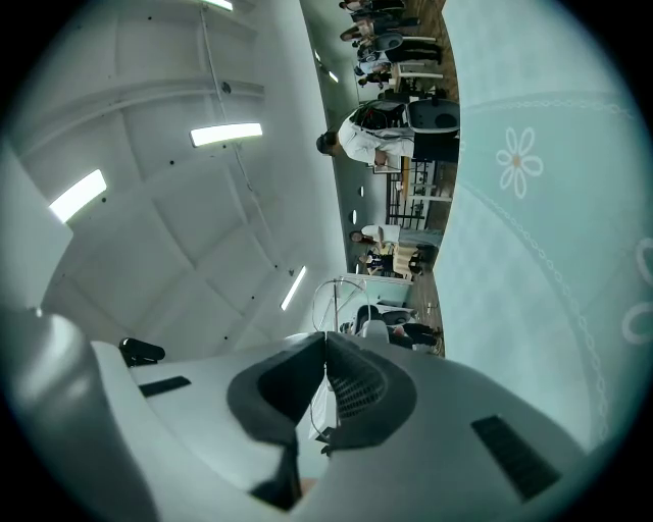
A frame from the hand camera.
Operator: Checking: how far is point <427, 223> from my camera right now (centimeters)? Just the number.
Robot: 293
Operator: Checking: how far is point <223, 324> from my camera right now (centimeters)? Just the number.
Robot: 257
Operator: Checking: how far is point <244, 309> from my camera right now (centimeters)? Just the number.
Robot: 306
Operator: Checking: how far is point <425, 280> from my camera right now (centimeters)? Just the number.
Robot: 284
Operator: Checking: how far is point <428, 255> from my camera right now (centimeters)? Just the number.
Robot: 282
Operator: Checking: how far is point <446, 249> from my camera right now (centimeters)? Just the number.
Robot: 58
Operator: From where this photo was taken, how far away is point <258, 186> (centimeters)? Just the number.
Robot: 302
Operator: What distance separates point <223, 324> from point <428, 255> (centimeters)? Just the number.
Robot: 432
